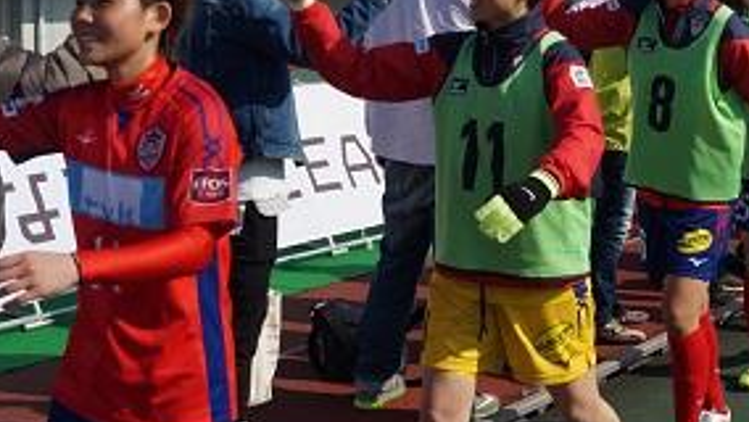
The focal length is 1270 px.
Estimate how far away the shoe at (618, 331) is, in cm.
514.7
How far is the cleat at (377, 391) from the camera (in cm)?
438.4
